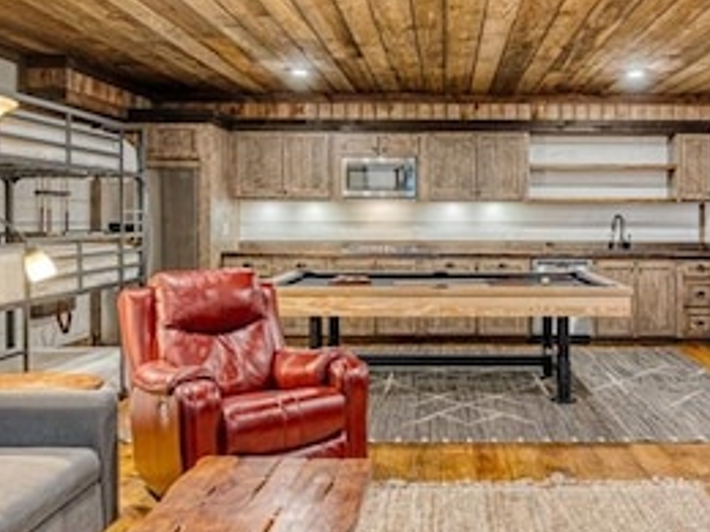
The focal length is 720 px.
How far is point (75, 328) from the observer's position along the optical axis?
7.05m

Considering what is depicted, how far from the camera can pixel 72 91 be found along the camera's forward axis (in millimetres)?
5972

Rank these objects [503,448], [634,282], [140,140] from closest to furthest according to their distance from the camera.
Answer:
[503,448] < [140,140] < [634,282]

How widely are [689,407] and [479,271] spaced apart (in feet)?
8.81

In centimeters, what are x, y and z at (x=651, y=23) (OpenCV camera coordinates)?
(188, -154, 421)

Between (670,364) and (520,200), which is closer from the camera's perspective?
(670,364)

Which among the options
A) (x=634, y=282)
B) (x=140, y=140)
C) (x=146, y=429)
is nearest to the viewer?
(x=146, y=429)

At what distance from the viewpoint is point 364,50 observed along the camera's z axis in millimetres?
5273

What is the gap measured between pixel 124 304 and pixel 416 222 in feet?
14.3

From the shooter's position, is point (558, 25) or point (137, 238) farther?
point (137, 238)

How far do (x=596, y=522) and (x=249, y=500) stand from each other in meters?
1.59

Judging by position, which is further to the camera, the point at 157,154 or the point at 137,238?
the point at 157,154

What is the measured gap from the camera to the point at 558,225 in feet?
24.5

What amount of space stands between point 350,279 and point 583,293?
1.81 meters

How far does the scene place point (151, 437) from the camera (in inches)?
132

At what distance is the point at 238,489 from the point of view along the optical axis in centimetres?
231

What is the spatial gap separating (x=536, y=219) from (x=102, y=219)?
4.26 meters

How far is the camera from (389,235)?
7731mm

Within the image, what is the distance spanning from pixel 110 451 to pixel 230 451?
479 mm

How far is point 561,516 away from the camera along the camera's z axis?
3.07m

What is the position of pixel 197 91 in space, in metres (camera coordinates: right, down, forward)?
(-1.47, -1.74, 7.25)

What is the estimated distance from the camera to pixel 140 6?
4.30 m

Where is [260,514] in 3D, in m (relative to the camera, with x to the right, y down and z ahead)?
(-0.24, 0.68, 2.11)
